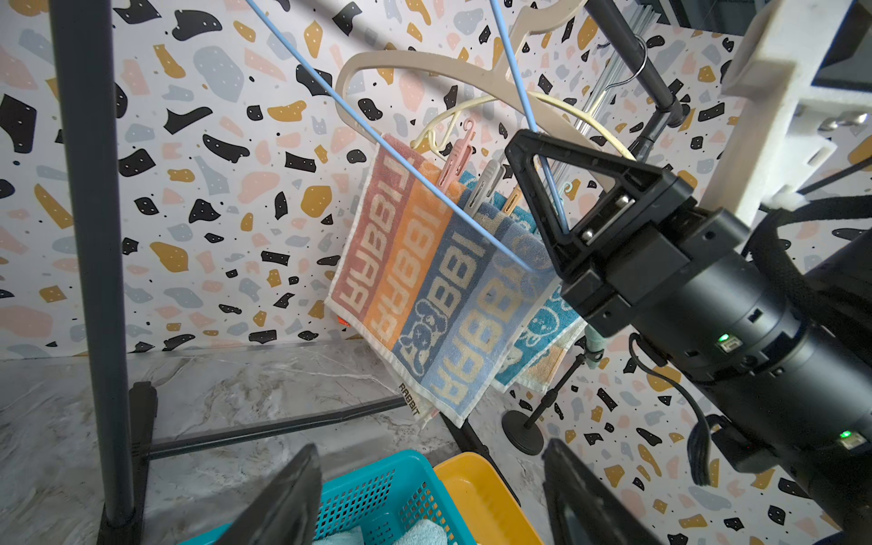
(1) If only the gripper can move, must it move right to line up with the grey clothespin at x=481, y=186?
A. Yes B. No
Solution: A.
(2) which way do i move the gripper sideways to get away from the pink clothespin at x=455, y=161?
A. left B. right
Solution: A.
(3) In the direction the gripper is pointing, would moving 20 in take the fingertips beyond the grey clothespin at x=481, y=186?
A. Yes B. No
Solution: A.
